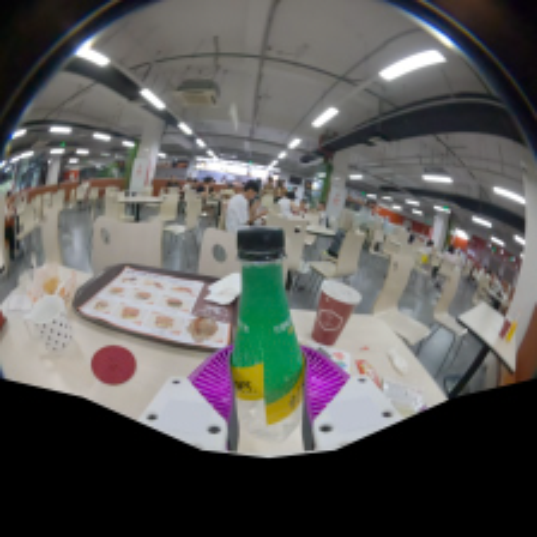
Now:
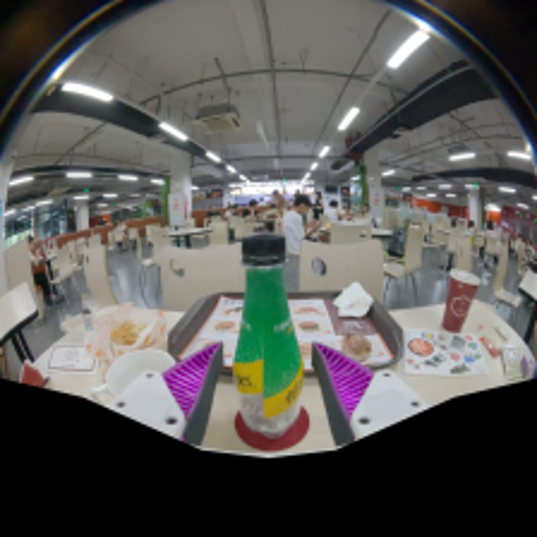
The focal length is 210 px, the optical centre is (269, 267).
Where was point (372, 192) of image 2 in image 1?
[334, 192]
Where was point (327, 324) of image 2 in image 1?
[189, 304]
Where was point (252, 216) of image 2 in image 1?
[206, 193]
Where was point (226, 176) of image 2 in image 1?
[194, 149]
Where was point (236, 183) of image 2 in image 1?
[203, 157]
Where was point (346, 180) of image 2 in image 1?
[311, 175]
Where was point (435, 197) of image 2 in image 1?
[400, 210]
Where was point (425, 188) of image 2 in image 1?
[391, 199]
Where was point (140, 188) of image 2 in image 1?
[111, 148]
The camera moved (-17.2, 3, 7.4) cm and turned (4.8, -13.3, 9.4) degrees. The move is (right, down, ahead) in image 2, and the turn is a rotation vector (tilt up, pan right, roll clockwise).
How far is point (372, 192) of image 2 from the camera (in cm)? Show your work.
Same point in image 1: (334, 192)
Lens distortion: too large to triangulate
Estimated depth ~ 582.7 cm
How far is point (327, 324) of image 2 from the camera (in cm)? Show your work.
Same point in image 1: (189, 304)
Lens distortion: too large to triangulate
Estimated depth ~ 40.2 cm
